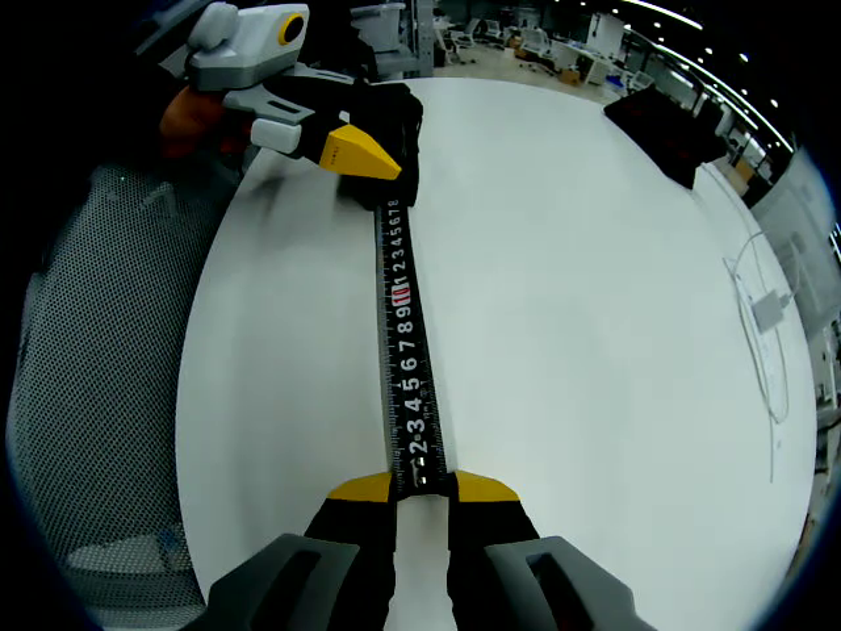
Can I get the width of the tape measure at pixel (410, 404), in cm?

2.4 cm

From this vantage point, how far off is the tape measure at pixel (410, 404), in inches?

4.7 in

